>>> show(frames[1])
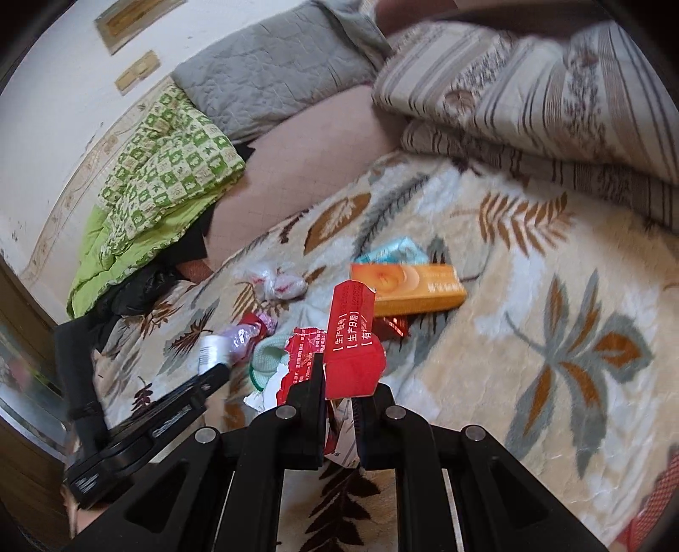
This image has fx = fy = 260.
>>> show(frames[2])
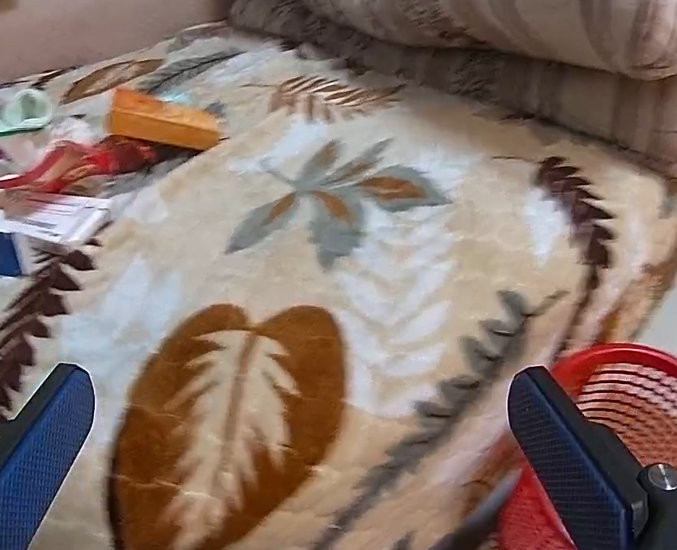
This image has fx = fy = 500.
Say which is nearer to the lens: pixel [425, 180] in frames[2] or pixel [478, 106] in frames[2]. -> pixel [425, 180] in frames[2]
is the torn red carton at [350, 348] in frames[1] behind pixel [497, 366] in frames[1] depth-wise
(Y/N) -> N
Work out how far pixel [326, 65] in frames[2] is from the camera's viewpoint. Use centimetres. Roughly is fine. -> 58
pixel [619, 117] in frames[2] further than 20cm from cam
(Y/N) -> Y
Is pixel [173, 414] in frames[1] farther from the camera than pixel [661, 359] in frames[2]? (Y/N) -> N
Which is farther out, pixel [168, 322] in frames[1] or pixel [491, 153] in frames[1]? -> pixel [168, 322] in frames[1]
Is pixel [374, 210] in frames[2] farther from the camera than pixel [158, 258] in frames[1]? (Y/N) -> N
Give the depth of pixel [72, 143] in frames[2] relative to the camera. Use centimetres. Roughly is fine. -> 35
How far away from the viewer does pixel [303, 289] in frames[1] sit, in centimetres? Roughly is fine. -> 33
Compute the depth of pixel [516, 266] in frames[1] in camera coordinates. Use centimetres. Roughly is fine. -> 21
